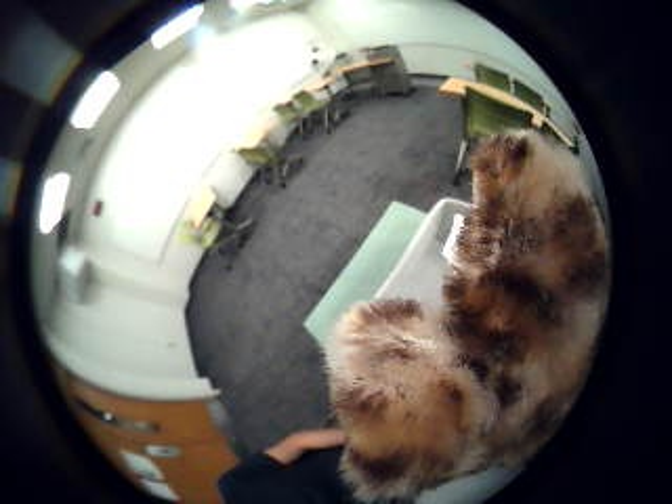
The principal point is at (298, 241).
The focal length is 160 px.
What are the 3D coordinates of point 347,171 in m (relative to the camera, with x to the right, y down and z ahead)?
(0.573, -0.824, 1.779)

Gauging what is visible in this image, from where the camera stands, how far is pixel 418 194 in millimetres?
1138

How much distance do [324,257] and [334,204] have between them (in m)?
0.590

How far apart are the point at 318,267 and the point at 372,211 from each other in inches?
28.75

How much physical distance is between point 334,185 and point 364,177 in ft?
1.171

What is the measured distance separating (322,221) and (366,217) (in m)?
0.484

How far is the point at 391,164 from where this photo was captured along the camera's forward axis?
1422 mm

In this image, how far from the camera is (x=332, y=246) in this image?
1.518m

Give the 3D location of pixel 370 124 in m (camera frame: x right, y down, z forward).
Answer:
(1.016, -1.647, 1.864)

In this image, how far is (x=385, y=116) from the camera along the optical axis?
5.761 feet

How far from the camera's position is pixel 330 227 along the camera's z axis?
1.623 m

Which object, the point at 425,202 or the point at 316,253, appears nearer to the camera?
the point at 425,202

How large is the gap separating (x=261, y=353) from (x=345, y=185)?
2096 millimetres

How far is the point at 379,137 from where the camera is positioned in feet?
5.486

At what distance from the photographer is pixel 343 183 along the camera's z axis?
5.726ft

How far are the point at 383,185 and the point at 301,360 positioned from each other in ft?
5.878

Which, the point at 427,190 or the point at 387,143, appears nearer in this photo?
the point at 427,190

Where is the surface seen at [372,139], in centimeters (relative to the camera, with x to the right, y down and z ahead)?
(93.2, -128.2, 172.7)

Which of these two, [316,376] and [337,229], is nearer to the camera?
[316,376]

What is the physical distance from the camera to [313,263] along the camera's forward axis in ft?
5.193

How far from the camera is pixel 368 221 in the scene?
136.6cm
